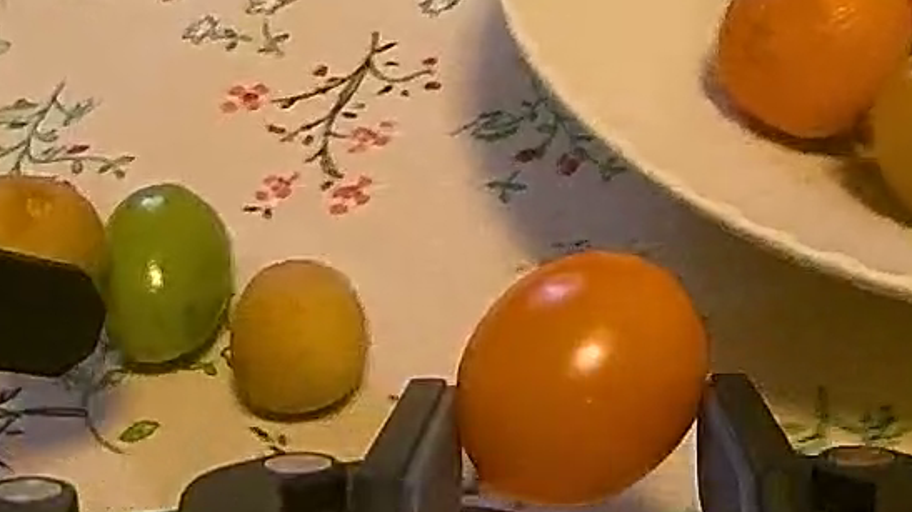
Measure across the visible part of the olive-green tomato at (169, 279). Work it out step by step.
Physical size ≈ 3.2 cm
Edges: (169, 184), (169, 362)
Size in the image = 362 − 184 = 178 px
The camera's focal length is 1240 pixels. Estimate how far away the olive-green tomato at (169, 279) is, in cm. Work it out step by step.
Distance from the camera = focal length × physical size / size in the image = 1240 × 3.2 / 178 = 22.3 cm
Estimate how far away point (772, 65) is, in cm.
21.7
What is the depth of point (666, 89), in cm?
22.8
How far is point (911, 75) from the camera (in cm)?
20.0
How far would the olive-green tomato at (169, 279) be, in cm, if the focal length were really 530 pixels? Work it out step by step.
Distance from the camera = focal length × physical size / size in the image = 530 × 3.2 / 178 = 9.5 cm
